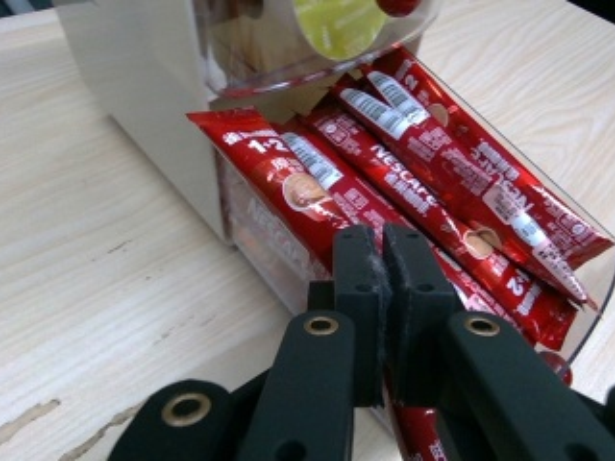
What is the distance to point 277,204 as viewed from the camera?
12.5cm

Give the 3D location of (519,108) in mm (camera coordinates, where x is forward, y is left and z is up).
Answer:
(340, -180, 104)

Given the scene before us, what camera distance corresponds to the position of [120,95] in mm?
223

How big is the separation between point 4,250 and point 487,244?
0.768ft

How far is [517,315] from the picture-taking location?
16.3 cm

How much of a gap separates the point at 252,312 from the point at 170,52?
122mm

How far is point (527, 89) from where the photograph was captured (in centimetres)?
35.9

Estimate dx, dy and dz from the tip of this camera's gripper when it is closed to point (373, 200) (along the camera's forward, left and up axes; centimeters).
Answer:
(6.7, -1.1, 2.0)

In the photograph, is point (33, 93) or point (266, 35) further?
point (33, 93)

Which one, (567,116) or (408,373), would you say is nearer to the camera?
(408,373)

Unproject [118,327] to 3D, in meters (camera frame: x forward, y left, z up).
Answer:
(0.201, 0.088, -0.045)

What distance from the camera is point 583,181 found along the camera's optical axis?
291 millimetres

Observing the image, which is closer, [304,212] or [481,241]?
[304,212]

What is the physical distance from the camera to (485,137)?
0.195 meters

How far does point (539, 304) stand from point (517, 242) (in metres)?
0.029

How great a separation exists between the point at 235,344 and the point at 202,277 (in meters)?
0.041

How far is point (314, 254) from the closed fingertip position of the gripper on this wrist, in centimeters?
1.7

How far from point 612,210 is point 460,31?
23.8 cm

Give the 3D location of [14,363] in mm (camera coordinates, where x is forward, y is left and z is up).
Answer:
(188, 126, -58)

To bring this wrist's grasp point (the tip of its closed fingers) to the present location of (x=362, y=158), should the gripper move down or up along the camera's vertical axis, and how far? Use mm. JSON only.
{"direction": "up", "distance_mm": 40}

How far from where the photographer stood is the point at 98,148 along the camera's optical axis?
0.269m

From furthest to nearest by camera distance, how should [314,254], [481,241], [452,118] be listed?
1. [452,118]
2. [481,241]
3. [314,254]

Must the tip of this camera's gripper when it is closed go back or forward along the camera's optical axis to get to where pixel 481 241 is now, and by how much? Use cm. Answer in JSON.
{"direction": "forward", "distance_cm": 6.1}

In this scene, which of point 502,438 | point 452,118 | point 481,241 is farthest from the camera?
point 452,118

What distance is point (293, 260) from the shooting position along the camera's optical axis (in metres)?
0.163

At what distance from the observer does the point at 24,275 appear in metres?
0.214

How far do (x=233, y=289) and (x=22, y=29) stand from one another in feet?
0.945
